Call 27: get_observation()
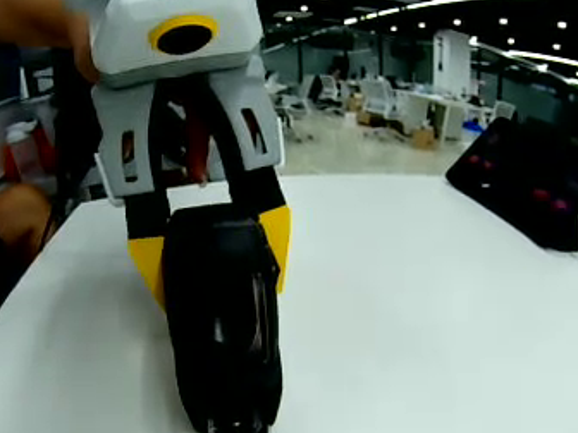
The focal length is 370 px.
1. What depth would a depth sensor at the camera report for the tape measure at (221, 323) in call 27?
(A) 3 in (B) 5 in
B
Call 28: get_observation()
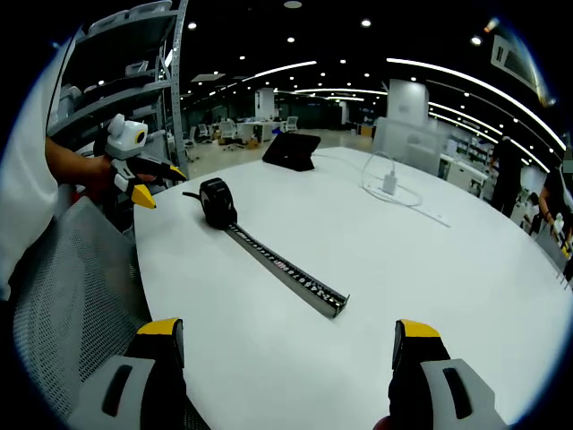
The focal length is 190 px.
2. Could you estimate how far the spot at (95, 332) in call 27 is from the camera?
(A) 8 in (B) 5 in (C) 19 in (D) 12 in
A
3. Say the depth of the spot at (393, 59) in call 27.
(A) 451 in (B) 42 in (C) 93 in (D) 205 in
D
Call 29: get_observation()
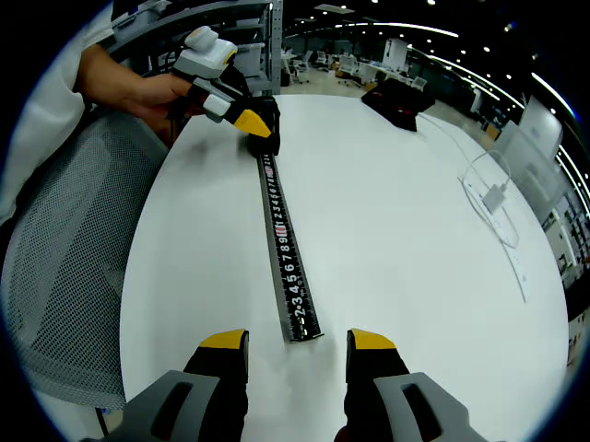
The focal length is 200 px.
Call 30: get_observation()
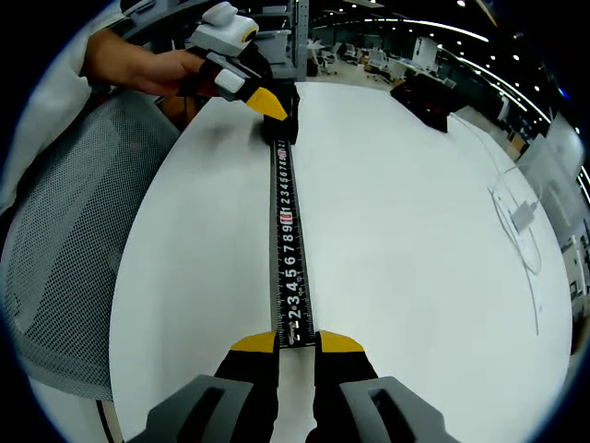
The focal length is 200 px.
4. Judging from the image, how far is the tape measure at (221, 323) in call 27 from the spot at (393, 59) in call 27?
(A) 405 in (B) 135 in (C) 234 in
C
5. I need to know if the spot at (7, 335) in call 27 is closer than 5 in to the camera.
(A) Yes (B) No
B
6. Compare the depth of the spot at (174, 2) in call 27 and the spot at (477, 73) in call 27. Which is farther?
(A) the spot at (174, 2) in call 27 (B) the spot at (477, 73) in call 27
B
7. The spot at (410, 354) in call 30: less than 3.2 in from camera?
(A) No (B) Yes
A
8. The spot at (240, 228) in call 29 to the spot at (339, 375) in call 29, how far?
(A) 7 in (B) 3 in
A
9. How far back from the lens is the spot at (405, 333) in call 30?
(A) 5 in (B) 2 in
A
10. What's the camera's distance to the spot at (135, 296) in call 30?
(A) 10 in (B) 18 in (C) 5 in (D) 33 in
C
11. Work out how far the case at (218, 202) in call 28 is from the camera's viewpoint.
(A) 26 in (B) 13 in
B
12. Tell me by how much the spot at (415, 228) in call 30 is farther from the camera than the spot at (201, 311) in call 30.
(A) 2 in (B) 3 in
A
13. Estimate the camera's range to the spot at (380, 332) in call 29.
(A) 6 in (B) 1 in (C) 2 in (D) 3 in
A
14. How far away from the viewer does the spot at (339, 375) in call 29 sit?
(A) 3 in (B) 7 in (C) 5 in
C
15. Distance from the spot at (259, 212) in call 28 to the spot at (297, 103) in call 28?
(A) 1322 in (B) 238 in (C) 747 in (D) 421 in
B
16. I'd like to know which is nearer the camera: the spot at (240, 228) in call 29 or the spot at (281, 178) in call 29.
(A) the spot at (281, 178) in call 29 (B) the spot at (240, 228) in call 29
B
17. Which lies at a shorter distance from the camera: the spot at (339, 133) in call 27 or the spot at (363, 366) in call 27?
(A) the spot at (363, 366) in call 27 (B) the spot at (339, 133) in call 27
A
